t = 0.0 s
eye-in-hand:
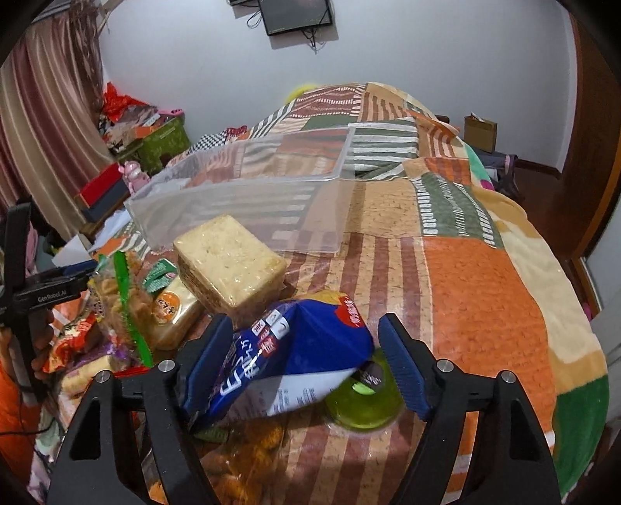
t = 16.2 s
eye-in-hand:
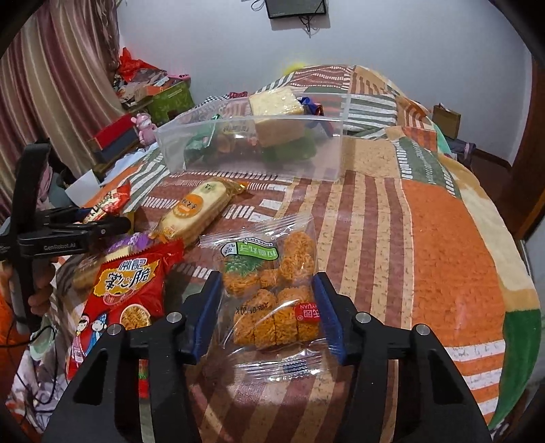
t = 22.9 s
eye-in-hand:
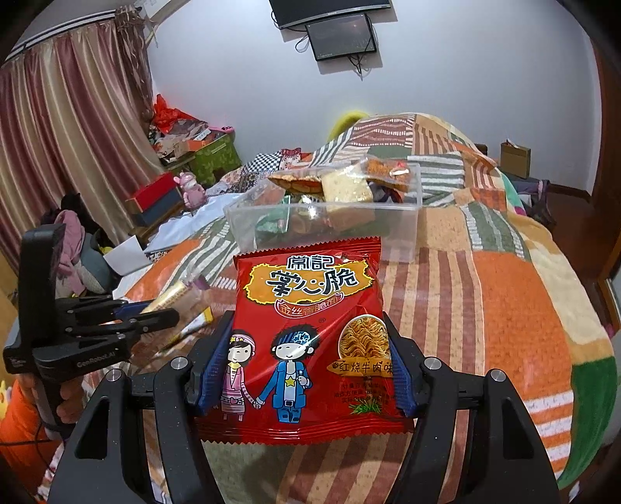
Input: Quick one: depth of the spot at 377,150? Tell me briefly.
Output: Looks like 52.7 cm.
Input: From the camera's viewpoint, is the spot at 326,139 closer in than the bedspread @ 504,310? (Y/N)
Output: N
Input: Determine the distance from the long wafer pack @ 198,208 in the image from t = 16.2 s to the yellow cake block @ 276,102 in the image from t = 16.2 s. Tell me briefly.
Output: Approximately 14.8 cm.
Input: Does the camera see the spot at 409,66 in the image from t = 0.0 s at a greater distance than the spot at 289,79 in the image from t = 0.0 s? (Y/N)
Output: N
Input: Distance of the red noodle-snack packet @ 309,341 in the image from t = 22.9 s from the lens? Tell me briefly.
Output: 9.3 cm, roughly.
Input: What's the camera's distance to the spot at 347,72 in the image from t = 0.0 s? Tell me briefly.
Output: Roughly 113.2 cm.
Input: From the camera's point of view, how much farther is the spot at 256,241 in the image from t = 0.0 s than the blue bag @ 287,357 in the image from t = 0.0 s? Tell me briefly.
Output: Estimated 8.1 cm.
